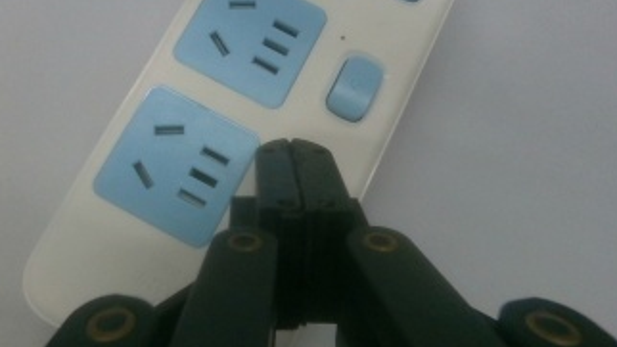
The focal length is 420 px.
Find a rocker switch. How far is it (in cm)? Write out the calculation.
Pixel: (351, 89)
Edge pixels: (341, 115), (368, 60)
Span in pixels = sqrt((368 - 341)**2 + (115 - 60)**2) = 61 px
Real span ~ 1.8 cm
Depth = focal length * real span / span in pixels = 420 * 1.8 / 61 = 12.4 cm
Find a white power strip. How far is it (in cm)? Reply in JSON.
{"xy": [163, 167], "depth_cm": 11.0}
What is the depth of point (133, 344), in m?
0.054
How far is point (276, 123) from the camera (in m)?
0.114
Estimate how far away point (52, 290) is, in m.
0.103
